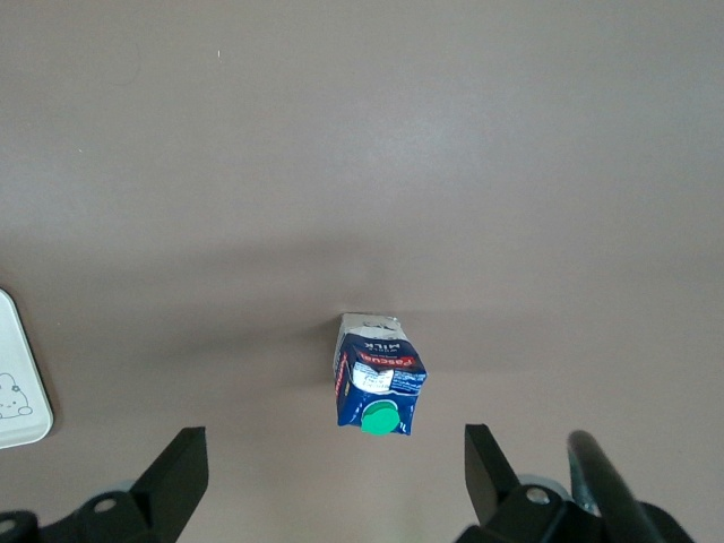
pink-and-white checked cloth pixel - not in this picture
